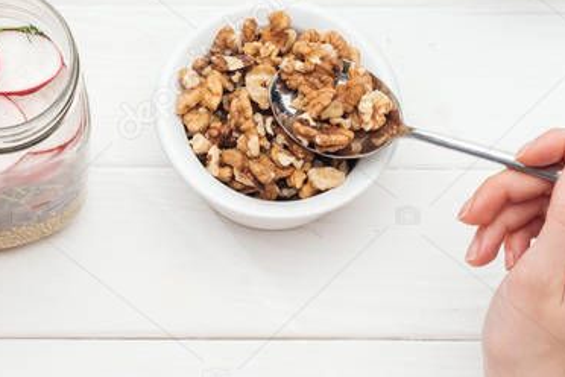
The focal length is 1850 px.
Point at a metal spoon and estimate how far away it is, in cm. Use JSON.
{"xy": [450, 143], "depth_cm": 85.8}
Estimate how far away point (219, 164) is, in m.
0.868
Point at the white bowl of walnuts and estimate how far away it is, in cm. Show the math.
Location: (251, 140)
Edge pixels: (227, 12), (292, 227)
Apparent size = sqrt((292 - 227)^2 + (227 - 12)^2) = 225 px
True size: about 10.5 cm
Distance from the camera = focal length * true size / apparent size = 1850 * 10.5 / 225 = 86.3 cm
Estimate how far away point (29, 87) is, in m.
0.805
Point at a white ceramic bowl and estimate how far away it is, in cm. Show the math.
Location: (225, 192)
Edge pixels: (169, 61), (359, 195)
Apparent size = sqrt((359 - 169)^2 + (195 - 61)^2) = 232 px
True size: about 10.8 cm
Distance from the camera = focal length * true size / apparent size = 1850 * 10.8 / 232 = 86.1 cm
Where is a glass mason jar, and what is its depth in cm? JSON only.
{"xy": [12, 157], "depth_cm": 81.0}
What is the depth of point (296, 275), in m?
0.912
